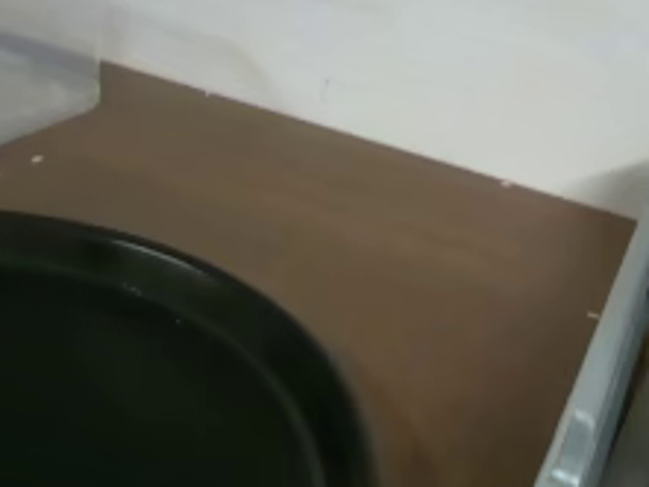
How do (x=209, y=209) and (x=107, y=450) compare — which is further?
(x=209, y=209)

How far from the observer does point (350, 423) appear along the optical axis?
1.230ft

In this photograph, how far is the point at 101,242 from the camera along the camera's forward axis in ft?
1.60

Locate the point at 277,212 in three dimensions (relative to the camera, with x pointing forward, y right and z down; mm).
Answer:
(580, -25, -18)

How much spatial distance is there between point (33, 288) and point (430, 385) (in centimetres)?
19.0

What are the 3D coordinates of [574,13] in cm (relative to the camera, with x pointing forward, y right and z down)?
(59.3, 15.9, -14.7)

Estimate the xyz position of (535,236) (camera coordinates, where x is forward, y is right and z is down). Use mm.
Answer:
(583, 132, -5)

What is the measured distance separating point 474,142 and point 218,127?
0.583ft

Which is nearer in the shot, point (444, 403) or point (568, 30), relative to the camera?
point (444, 403)

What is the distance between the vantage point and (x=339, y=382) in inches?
15.55

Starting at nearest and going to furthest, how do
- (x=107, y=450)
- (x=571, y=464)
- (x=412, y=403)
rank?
(x=571, y=464)
(x=107, y=450)
(x=412, y=403)

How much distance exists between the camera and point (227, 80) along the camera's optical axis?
0.74 m

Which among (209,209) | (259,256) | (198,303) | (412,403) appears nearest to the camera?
(412,403)

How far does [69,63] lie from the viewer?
28.93 inches

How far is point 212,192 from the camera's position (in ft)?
1.96

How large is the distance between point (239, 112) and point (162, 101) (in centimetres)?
5.4

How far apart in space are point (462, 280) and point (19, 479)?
25.3cm

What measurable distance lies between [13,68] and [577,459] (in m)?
0.59

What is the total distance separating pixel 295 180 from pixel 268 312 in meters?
0.20

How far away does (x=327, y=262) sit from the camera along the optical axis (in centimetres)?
53.3

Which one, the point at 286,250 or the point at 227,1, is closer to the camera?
the point at 286,250

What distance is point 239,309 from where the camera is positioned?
17.61 inches

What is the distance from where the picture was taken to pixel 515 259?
0.55 m
